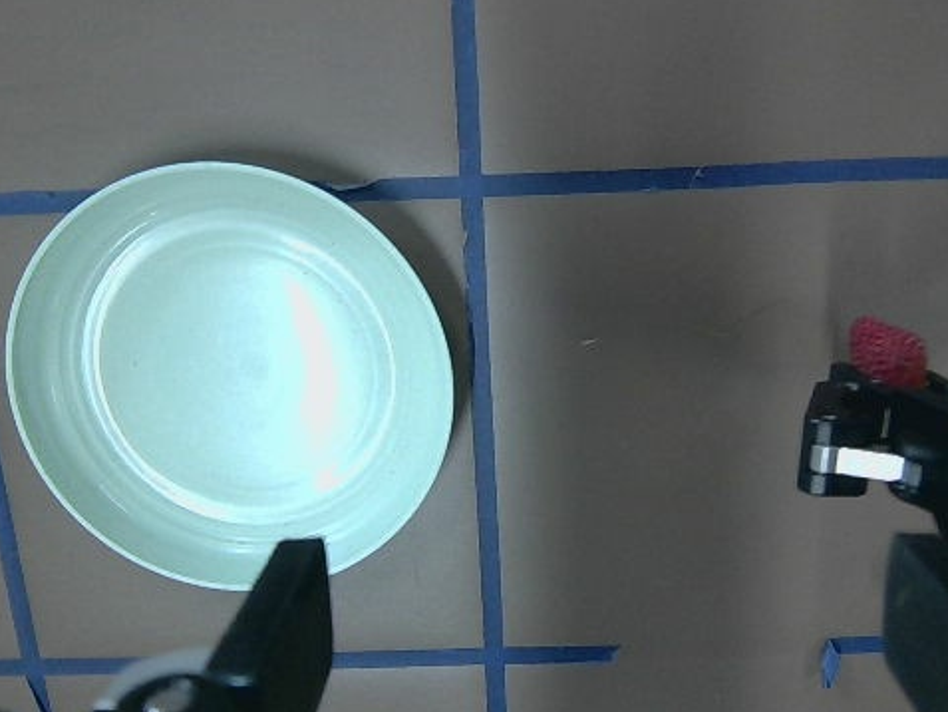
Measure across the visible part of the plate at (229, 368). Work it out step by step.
Actual span ≈ 19.5 cm
Opposite edges: (12, 411), (442, 335)
Apparent span = √((442 - 12)² + (411 - 335)²) = 437 px
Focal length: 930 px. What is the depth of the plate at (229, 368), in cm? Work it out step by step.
Depth = focal length × actual span / apparent span = 930 × 19.5 / 437 = 41.5 cm
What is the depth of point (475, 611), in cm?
46.1
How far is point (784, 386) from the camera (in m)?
0.43
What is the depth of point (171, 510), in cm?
43.9
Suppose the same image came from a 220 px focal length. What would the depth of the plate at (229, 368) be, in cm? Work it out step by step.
Depth = focal length × actual span / apparent span = 220 × 19.5 / 437 = 9.8 cm
